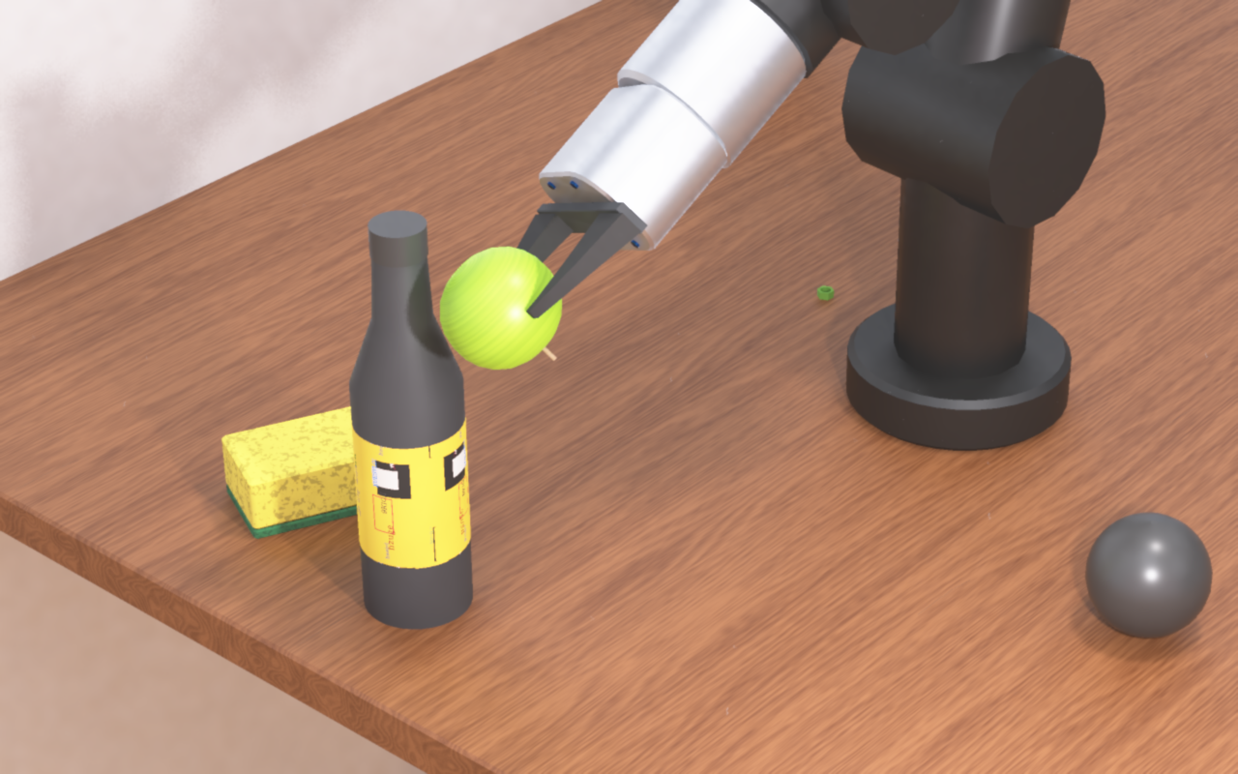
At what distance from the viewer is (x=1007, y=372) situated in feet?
5.543

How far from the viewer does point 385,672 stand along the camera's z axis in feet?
4.917

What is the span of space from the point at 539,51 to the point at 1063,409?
0.633m

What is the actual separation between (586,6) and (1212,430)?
744 millimetres

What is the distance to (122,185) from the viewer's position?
1.927 metres

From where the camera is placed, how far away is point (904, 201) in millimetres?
1656

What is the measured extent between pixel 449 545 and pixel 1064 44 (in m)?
0.865

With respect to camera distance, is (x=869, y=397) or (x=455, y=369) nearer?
(x=455, y=369)

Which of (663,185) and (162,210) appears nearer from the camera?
(663,185)

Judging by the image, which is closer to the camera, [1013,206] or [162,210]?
[1013,206]

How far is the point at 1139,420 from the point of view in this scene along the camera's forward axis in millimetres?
1708

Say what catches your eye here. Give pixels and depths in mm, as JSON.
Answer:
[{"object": "bottle", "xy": [409, 441], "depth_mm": 1470}]

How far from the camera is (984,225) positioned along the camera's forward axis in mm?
1630

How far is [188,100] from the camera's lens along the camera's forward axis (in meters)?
1.947

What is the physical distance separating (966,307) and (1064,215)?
304mm

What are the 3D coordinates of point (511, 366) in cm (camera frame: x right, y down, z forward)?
(-5.4, -1.0, 141.9)

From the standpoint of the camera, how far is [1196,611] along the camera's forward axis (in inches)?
58.82

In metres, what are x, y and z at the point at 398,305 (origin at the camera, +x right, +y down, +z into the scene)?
(-0.112, -0.042, 1.445)
